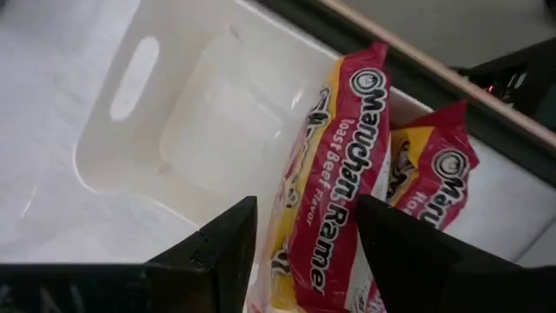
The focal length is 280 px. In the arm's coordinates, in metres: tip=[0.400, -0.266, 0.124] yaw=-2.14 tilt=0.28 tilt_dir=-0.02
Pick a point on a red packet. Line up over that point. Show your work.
Red packet: at (334, 209)
Spot straight below the gripper: (306, 205)
Offset right in the picture ≈ 0.012 m
Offset up in the picture ≈ 0.000 m
Picture right, in the arm's axes = (cos(yaw), sin(yaw)) = (cos(-2.14), sin(-2.14)) = (-0.539, -0.842)
Picture up, in the arm's axes = (-sin(yaw), cos(yaw)) = (0.842, -0.539)
Move = offset right × picture right + offset up × picture up = 0.012 × (-0.539, -0.842) + 0.000 × (0.842, -0.539) = (-0.006, -0.010) m
Target = tip + move = (0.400, -0.266) + (-0.006, -0.010) = (0.394, -0.276) m
Length of the move = √((-0.006)² + (-0.010)²) = 0.012 m
Lined up before the move (within 0.02 m)? 0.012 < 0.02, so yes
